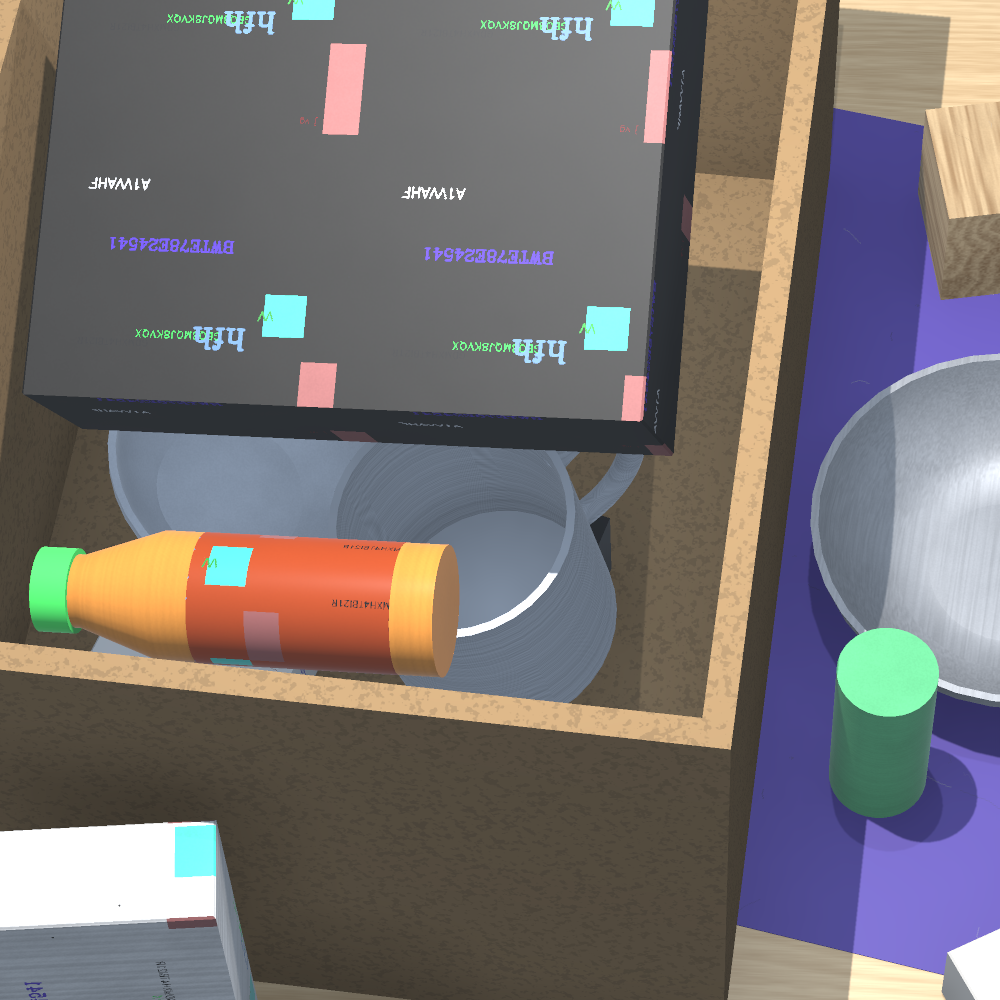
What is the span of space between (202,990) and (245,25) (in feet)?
1.085

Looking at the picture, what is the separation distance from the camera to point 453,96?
124.0cm

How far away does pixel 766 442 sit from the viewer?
1.211m

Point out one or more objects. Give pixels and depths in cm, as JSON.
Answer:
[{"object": "bottle", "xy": [259, 600], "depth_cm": 124.8}]

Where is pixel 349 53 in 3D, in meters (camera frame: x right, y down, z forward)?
(-0.052, -0.153, 1.250)

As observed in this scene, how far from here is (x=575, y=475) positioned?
57.66 inches

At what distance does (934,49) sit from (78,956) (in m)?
0.602

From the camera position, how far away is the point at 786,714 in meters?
1.406

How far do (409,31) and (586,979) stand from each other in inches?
13.53

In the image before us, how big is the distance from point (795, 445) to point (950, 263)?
100 millimetres

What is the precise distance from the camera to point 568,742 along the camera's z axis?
45.72 inches

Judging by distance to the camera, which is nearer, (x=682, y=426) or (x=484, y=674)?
(x=484, y=674)

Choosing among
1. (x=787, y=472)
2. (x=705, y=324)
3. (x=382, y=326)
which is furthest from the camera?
(x=705, y=324)

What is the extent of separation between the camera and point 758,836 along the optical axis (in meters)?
1.378

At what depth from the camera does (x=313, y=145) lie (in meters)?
1.248

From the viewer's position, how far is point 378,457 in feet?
4.336

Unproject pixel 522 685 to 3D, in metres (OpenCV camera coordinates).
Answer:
(0.008, 0.068, 1.336)

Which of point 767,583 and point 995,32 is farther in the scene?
point 995,32
